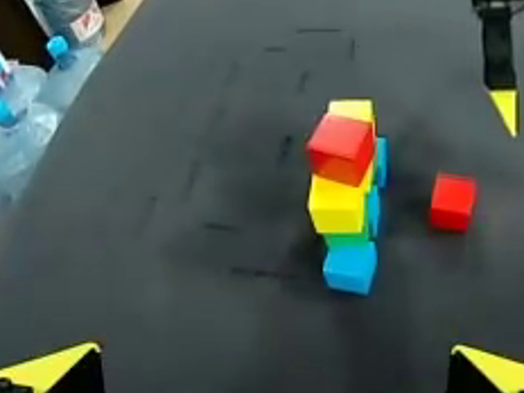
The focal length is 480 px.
When the small red plastic cube @ [455, 193] and the smooth red cube @ [344, 145] are compared by camera distance, the farther is the small red plastic cube.
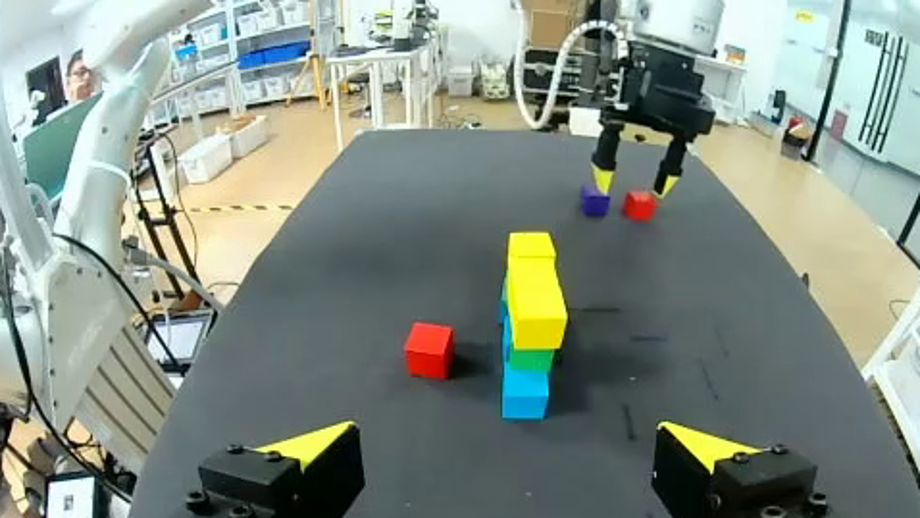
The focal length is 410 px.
When the red cube @ [430, 343] and the purple cube @ [593, 199] are compared by camera distance, the farther is the purple cube.
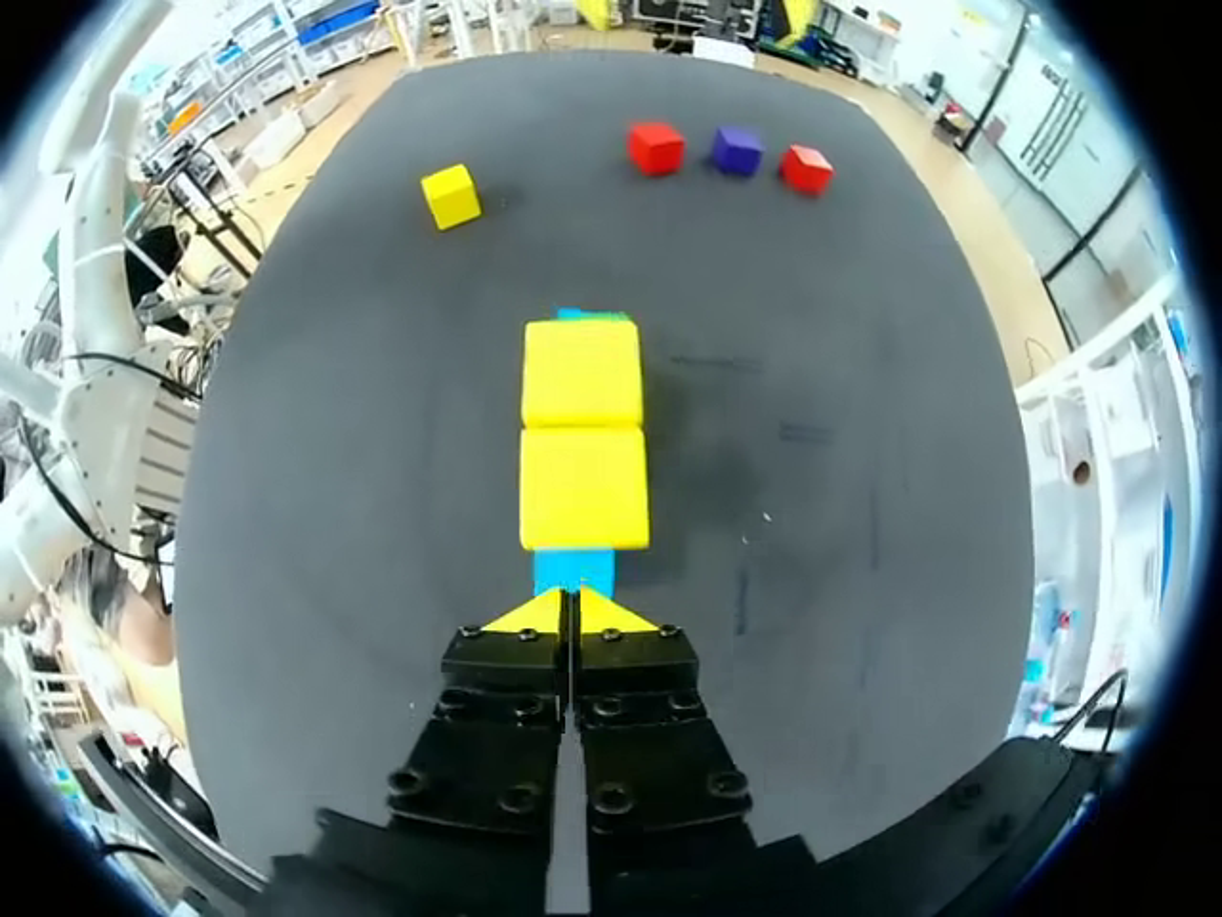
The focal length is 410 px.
When the small purple plastic cube @ [736, 148] and the yellow cube @ [583, 491] are compared by camera distance, the farther is the small purple plastic cube.
